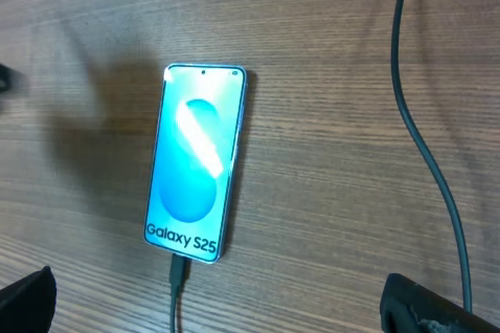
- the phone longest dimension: 6 inches
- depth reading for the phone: 10 inches
